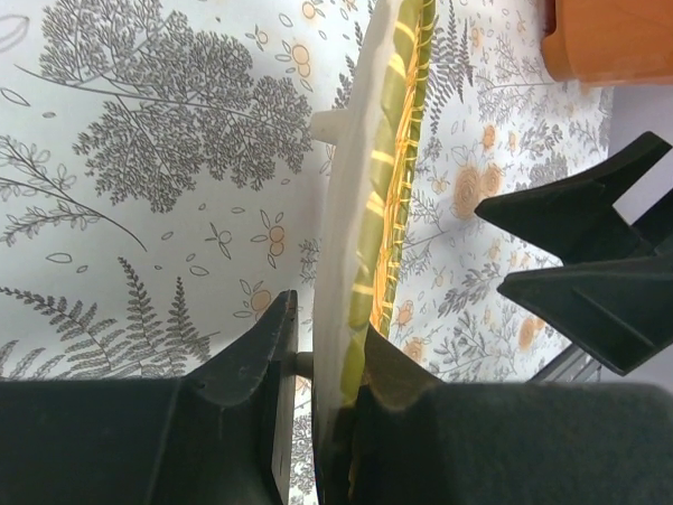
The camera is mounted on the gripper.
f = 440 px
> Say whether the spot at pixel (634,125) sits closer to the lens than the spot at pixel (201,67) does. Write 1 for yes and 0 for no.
0
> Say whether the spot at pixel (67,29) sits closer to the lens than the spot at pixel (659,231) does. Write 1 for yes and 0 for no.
1
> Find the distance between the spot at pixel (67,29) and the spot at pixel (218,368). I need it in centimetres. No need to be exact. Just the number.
15
